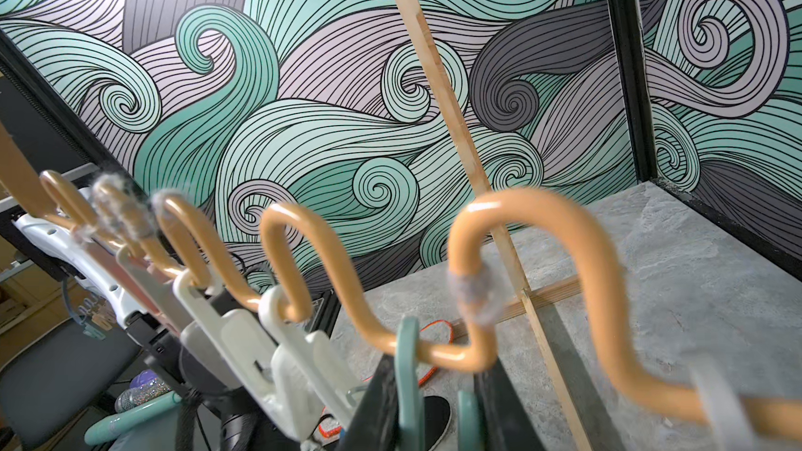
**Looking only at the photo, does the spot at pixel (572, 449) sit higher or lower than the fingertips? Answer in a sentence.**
In the photo, the spot at pixel (572, 449) appears lower than the fingertips.

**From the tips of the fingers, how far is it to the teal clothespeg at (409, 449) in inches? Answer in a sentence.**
I estimate 1.2 inches.

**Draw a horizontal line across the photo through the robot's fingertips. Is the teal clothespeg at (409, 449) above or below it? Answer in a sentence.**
The teal clothespeg at (409, 449) appears below the robot's fingertips in the photo.

